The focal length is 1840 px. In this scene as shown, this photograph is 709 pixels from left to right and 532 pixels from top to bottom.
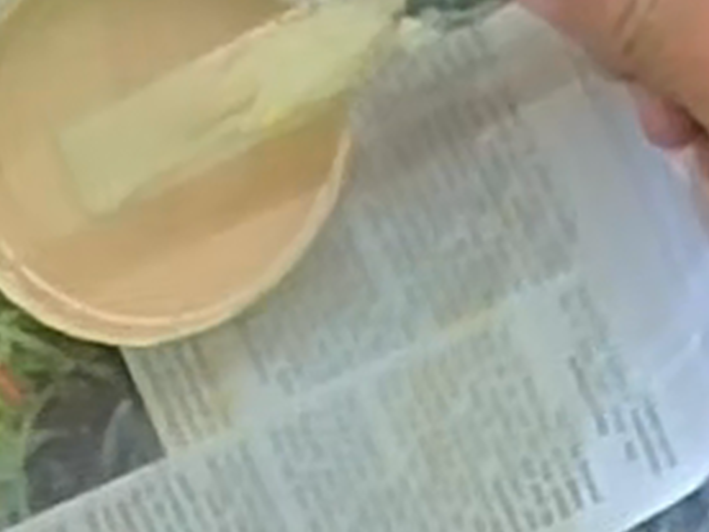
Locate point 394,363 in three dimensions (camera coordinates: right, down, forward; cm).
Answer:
(0.9, 2.2, 42.2)

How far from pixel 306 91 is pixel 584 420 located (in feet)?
0.34

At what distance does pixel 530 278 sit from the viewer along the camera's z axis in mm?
415

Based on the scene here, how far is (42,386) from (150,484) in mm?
34

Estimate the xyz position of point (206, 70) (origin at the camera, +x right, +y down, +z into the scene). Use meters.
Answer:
(-0.029, -0.038, 0.359)

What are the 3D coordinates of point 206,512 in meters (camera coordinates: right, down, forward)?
(-0.034, 0.057, 0.422)

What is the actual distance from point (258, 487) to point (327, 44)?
115 millimetres

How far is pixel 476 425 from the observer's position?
418 millimetres

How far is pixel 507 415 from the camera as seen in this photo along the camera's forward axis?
41.7cm

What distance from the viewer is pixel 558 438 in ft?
1.36

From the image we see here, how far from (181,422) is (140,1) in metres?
0.10

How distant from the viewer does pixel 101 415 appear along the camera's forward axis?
1.388 ft

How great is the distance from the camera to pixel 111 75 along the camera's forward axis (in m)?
0.40

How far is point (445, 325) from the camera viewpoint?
1.384ft

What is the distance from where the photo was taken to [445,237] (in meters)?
0.42

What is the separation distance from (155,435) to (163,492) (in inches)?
0.52

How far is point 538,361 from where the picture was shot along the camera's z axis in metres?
0.41
